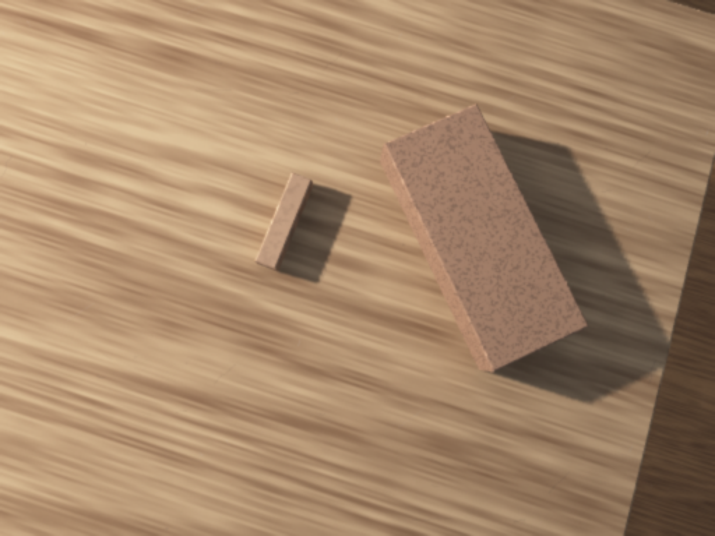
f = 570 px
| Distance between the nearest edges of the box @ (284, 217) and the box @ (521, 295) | 39mm |
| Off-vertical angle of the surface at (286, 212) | 90 deg |
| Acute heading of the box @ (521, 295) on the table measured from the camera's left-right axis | 65 deg |
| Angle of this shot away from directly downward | 8 deg |
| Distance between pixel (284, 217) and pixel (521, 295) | 125mm |
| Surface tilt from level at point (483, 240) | 0 deg |
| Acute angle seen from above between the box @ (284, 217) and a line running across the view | 69 deg |
